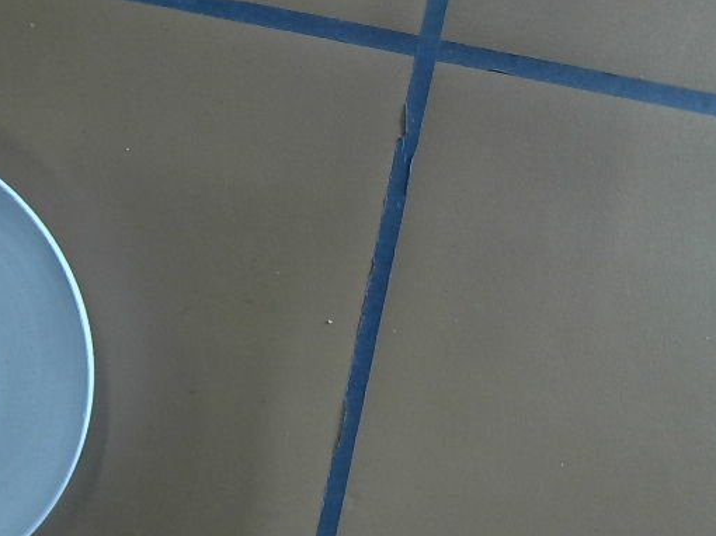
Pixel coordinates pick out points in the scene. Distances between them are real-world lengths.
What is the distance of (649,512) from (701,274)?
0.12 m

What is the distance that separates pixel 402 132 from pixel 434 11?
60mm

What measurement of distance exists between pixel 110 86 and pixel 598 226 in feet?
0.82

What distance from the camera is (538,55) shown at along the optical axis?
12.56 inches

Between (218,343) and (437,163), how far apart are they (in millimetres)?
141

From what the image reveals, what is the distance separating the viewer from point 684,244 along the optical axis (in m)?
0.32

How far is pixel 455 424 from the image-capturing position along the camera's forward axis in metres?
0.33

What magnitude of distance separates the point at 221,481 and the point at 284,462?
34 mm

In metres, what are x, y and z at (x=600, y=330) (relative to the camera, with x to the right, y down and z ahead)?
(0.120, 0.031, 0.324)

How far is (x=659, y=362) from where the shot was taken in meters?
0.32

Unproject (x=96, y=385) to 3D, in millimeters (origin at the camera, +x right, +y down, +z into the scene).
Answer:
(-133, 60, 327)

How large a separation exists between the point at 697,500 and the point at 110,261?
12.57 inches

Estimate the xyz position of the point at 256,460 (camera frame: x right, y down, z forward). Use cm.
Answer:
(-5.2, 9.8, 32.7)

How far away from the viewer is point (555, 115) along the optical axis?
0.32 metres

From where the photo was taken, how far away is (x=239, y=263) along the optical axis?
0.32 m

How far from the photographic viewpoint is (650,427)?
1.067ft

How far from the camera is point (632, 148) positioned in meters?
0.32

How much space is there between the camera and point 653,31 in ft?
1.04
